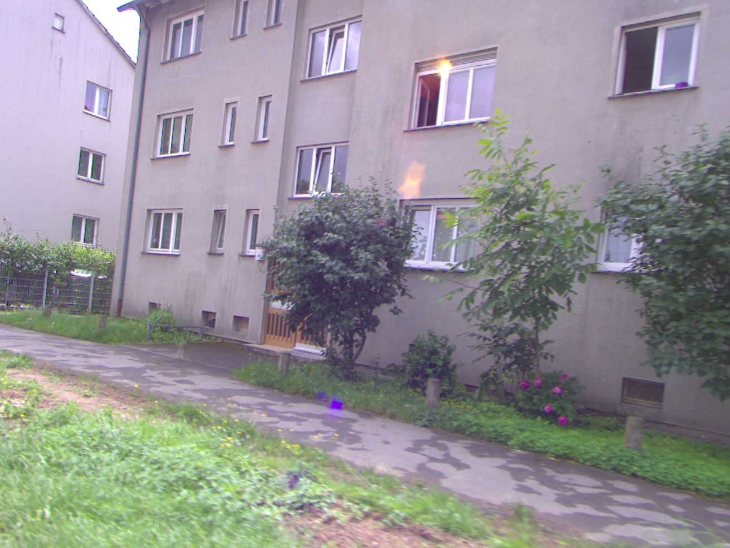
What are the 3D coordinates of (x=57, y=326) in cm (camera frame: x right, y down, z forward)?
(-682, 113, 1199)

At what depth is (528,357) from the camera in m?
7.88

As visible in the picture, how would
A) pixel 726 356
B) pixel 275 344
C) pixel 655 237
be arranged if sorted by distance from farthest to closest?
pixel 275 344 > pixel 726 356 > pixel 655 237

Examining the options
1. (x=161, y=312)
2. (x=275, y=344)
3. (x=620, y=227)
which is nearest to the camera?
(x=620, y=227)

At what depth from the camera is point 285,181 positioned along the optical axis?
12916mm

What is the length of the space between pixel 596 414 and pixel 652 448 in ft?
6.38

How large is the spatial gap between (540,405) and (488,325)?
1.40m

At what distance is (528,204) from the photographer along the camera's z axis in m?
6.95

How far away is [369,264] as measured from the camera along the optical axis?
7.88 metres

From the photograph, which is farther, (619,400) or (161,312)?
(161,312)

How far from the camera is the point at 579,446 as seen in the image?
5.91 metres

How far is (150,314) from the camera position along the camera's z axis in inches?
600

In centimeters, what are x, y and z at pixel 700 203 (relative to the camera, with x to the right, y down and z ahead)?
(337, -67, 569)

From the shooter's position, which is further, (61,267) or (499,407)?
(61,267)

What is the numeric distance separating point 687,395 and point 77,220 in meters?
24.0

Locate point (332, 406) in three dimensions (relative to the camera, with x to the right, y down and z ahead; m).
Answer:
(-0.45, 1.72, 7.30)

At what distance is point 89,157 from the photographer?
24.1 meters

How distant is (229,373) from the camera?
359 inches

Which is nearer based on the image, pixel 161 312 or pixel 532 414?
pixel 532 414

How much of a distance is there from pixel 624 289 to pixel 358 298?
13.1 feet

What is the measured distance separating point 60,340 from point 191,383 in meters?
4.92

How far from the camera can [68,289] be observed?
17535 millimetres

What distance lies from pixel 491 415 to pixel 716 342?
2.71 meters
